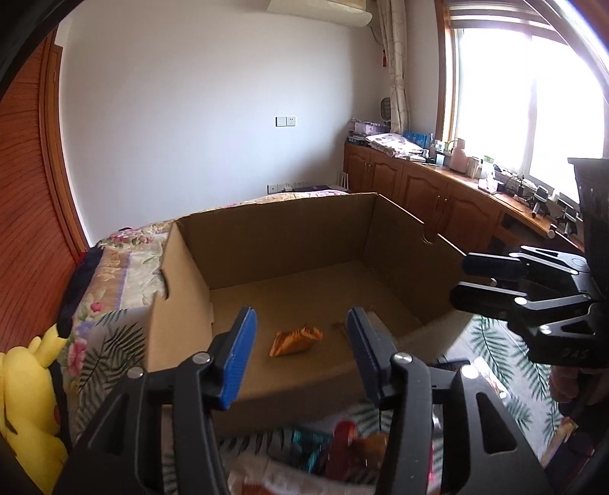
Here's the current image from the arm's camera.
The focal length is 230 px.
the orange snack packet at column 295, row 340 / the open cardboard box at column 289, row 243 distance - 14.3 cm.
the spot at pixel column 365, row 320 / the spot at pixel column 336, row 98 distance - 214.4 cm.
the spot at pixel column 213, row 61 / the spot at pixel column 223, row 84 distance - 22.6 cm.
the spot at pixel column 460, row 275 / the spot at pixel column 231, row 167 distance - 184.4 cm.
